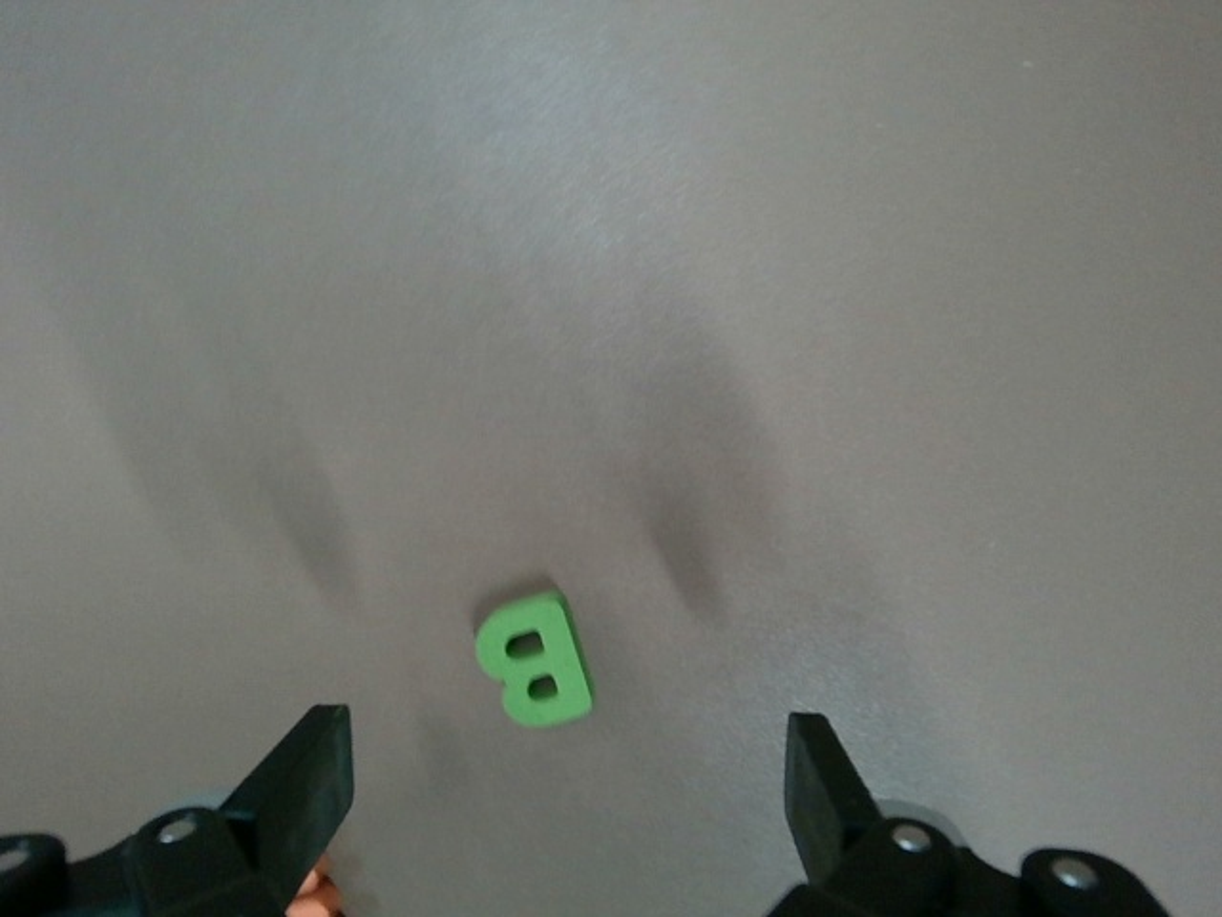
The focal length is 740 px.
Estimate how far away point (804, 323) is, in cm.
18.2
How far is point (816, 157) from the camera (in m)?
0.177
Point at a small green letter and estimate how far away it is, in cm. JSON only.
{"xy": [527, 650], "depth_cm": 19.0}
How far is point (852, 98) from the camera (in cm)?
17.6
